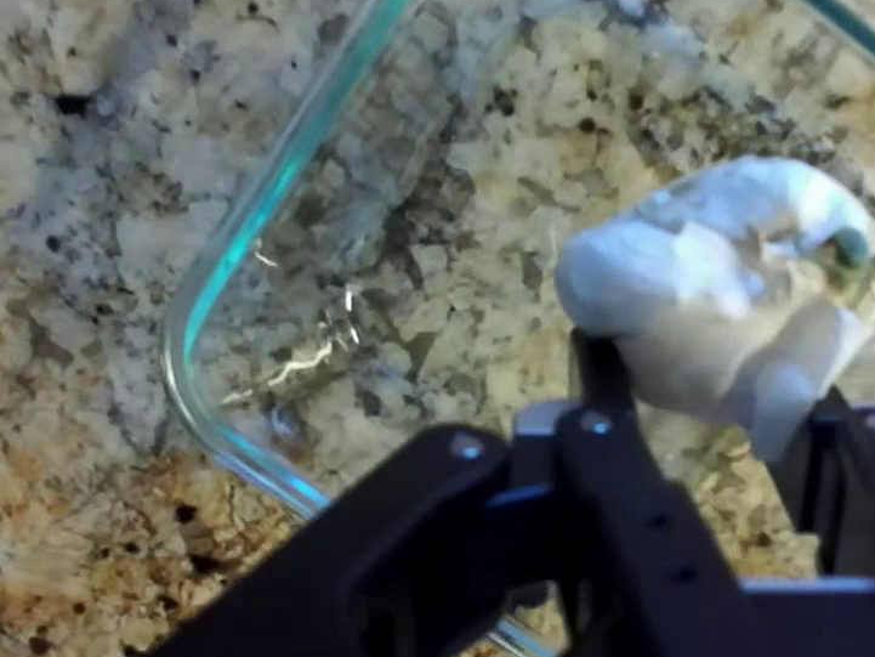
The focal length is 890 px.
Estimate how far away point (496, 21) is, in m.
0.239
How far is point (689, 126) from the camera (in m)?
0.243
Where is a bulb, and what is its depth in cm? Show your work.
Location: (706, 279)
Opposite edges: (630, 209), (845, 368)
Span in the image = √((845 - 630)² + (368 - 209)²) = 267 px
Actual span ≈ 4.7 cm
Distance from the camera = focal length · actual span / span in the image = 890 · 4.7 / 267 = 15.7 cm
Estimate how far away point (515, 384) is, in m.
0.262
